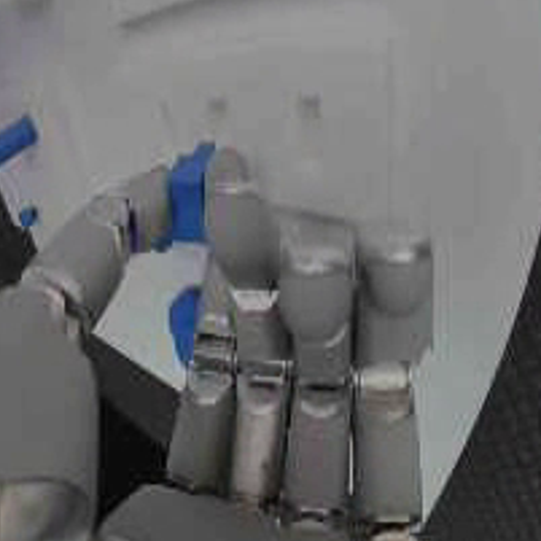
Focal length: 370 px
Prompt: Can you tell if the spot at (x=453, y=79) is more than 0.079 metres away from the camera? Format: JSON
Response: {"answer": true}

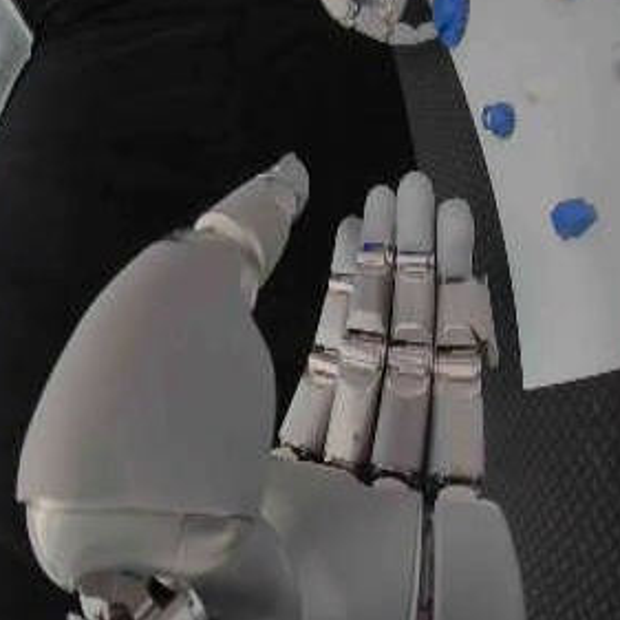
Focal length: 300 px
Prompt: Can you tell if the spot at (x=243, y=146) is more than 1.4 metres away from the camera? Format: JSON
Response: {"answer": false}

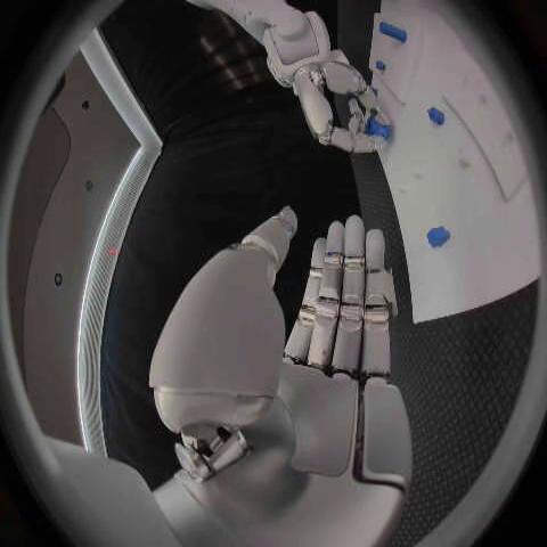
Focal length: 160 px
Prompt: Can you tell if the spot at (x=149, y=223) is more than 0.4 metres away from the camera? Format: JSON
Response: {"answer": true}

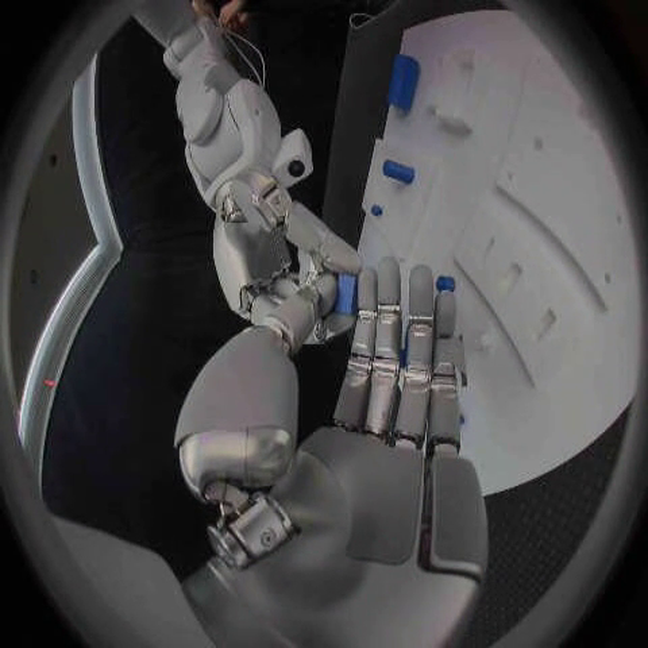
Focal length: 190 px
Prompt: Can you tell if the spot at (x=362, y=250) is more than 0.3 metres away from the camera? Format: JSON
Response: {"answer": true}

